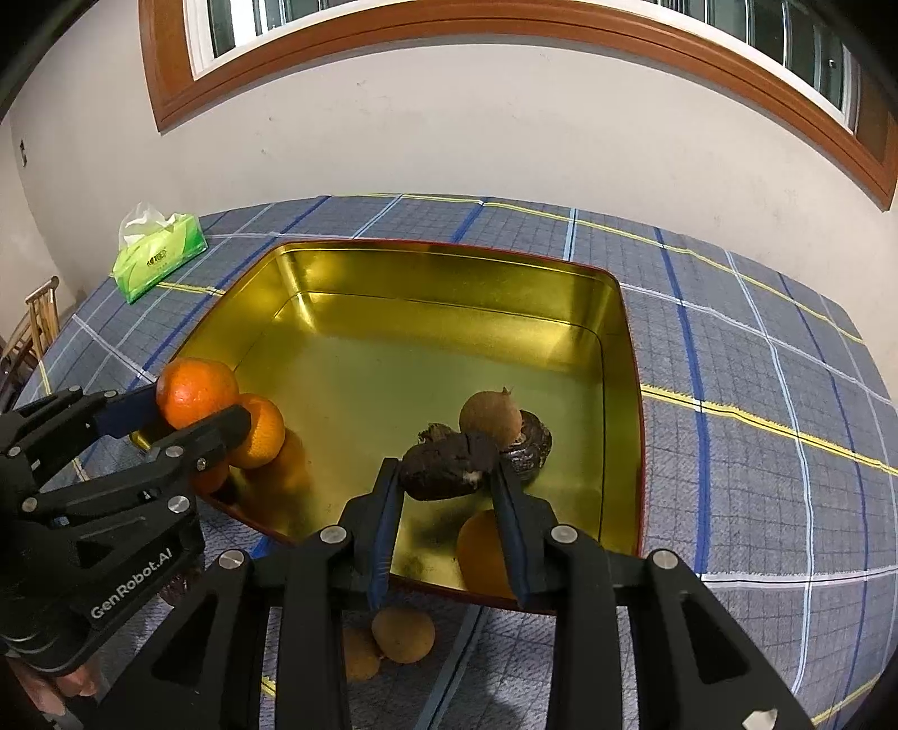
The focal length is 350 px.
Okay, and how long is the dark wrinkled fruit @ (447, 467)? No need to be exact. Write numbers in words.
Three centimetres

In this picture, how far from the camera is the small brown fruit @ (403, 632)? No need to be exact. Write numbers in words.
Ten centimetres

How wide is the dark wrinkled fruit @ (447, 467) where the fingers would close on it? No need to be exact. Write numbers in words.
Two centimetres

